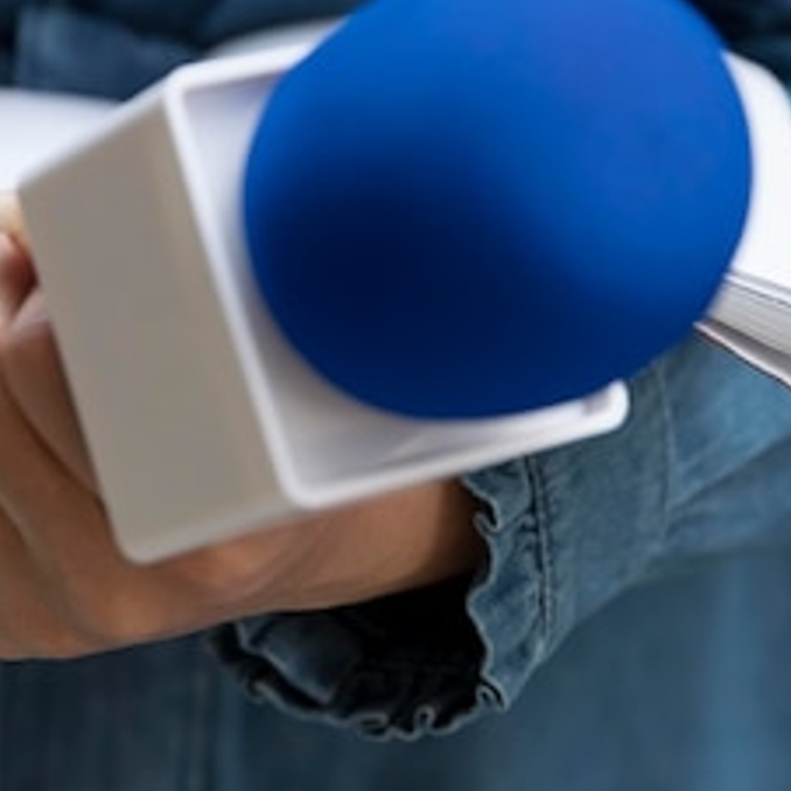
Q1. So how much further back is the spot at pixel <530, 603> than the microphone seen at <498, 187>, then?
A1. Approximately 19.7 cm.

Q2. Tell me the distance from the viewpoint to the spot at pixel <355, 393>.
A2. 69.2 cm.

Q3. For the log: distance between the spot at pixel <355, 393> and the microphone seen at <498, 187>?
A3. It comes to 4.7 cm.

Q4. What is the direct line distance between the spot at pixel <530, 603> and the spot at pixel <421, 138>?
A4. That's roughly 21.7 cm.

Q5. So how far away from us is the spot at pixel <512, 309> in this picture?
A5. It's roughly 67.1 cm from the lens.

